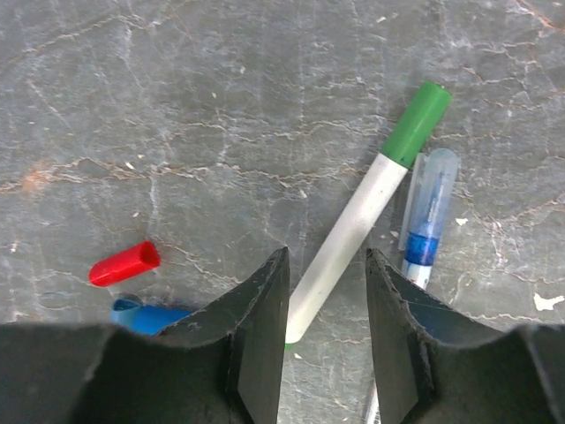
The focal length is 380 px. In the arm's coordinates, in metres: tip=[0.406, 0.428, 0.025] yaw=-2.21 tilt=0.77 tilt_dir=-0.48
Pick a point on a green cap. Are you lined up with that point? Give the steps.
Green cap: at (431, 101)
Where the gripper would land, going straight down: (329, 253)
Gap right in the picture ≈ 0.037 m
Gap up in the picture ≈ 0.057 m
Picture right, in the arm's axes = (cos(yaw), sin(yaw)) = (cos(-2.21), sin(-2.21)) = (-0.597, -0.803)
Picture up, in the arm's axes = (-sin(yaw), cos(yaw)) = (0.803, -0.597)
Move = gap right × picture right + gap up × picture up = 0.037 × (-0.597, -0.803) + 0.057 × (0.803, -0.597) = (0.024, -0.064) m
New position = tip + move = (0.406, 0.428) + (0.024, -0.064) = (0.430, 0.364) m
Distance to move = √(0.024² + (-0.064)²) = 0.068 m
Lined up (within 0.02 m)? 0.068 ≥ 0.02, so no
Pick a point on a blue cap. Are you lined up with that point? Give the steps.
Blue cap: at (145, 320)
Where the gripper would land, going straight down: (329, 253)
Gap right in the picture ≈ -0.081 m
Gap up in the picture ≈ -0.032 m
Picture right, in the arm's axes = (cos(yaw), sin(yaw)) = (cos(-2.21), sin(-2.21)) = (-0.597, -0.803)
Picture up, in the arm's axes = (-sin(yaw), cos(yaw)) = (0.803, -0.597)
Move = gap right × picture right + gap up × picture up = -0.081 × (-0.597, -0.803) + (-0.032) × (0.803, -0.597) = (0.023, 0.084) m
New position = tip + move = (0.406, 0.428) + (0.023, 0.084) = (0.429, 0.512) m
Distance to move = √(0.023² + 0.084²) = 0.087 m
Lined up (within 0.02 m)? 0.087 ≥ 0.02, so no
